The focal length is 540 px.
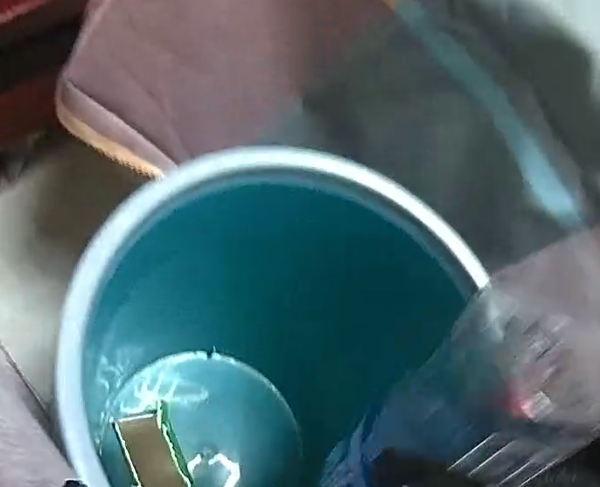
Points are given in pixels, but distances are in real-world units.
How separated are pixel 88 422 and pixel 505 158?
0.246m

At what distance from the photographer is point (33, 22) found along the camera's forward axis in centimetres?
42.1

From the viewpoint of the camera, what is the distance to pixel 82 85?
1.058 ft

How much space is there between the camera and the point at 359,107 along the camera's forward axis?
31.5 cm

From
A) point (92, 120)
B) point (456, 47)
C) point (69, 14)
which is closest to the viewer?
point (456, 47)

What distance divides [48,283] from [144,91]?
0.402 metres

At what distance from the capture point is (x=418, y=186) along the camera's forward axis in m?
0.323

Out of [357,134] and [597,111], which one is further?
[357,134]

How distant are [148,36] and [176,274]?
0.490 ft

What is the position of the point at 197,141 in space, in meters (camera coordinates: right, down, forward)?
(-0.067, -0.070, 0.353)

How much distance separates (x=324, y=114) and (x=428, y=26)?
0.094 meters

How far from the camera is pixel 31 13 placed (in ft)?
1.330

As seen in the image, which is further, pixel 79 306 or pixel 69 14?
pixel 69 14

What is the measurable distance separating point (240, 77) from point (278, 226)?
0.098 metres

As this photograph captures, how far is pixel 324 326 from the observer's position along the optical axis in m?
0.384

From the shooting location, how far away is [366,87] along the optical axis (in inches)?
11.99

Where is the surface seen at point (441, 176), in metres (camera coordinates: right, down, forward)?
(0.084, -0.042, 0.312)

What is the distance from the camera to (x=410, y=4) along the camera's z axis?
0.258m

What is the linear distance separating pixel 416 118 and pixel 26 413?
0.251 metres

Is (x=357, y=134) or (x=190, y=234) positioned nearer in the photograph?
(x=190, y=234)

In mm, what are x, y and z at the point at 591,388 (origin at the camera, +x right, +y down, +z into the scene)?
(182, 79, 288)

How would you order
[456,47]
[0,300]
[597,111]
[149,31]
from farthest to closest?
[0,300], [149,31], [456,47], [597,111]

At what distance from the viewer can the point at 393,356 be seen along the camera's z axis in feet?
1.140
